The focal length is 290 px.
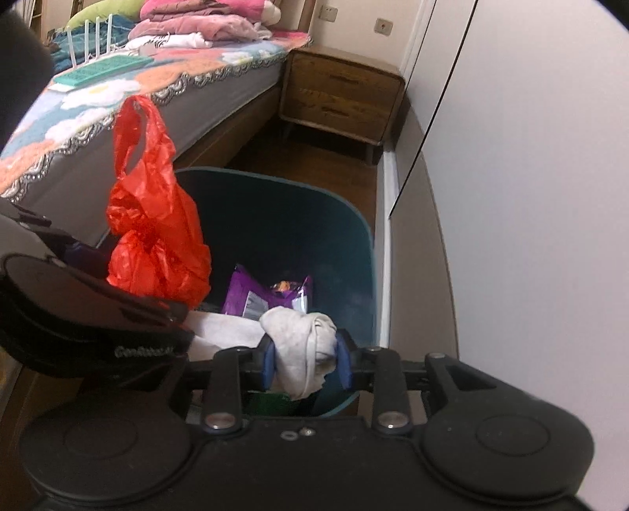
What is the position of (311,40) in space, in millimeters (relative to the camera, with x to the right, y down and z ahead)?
(-11, -1063, 1063)

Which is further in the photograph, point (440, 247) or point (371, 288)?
point (440, 247)

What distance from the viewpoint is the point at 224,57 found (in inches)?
23.43

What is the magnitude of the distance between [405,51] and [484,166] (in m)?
1.227

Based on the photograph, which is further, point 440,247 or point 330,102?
point 330,102

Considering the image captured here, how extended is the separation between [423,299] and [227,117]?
0.701 m

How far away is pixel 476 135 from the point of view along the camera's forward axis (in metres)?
0.384

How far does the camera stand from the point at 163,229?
15.0cm

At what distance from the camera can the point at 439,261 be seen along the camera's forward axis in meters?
0.437

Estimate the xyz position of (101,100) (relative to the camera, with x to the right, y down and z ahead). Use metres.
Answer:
(-0.348, -0.275, 0.324)

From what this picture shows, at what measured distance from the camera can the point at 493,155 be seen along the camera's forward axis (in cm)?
32.5

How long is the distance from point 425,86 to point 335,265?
81.3 centimetres

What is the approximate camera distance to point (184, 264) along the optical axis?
0.536 ft

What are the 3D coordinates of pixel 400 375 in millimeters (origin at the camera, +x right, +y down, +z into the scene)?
(25, 31, 77)

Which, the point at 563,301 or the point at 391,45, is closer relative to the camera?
the point at 563,301

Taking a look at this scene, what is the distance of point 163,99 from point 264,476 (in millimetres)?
566

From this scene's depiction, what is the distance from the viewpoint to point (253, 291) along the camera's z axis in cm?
33.7

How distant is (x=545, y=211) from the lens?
0.211 m

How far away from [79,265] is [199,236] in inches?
3.17

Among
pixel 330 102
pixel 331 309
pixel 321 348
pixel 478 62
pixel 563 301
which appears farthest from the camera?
pixel 330 102

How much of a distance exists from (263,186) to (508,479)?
29.2 cm

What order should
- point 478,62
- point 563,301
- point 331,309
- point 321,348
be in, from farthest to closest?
1. point 478,62
2. point 331,309
3. point 563,301
4. point 321,348

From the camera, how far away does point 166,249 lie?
0.157 meters
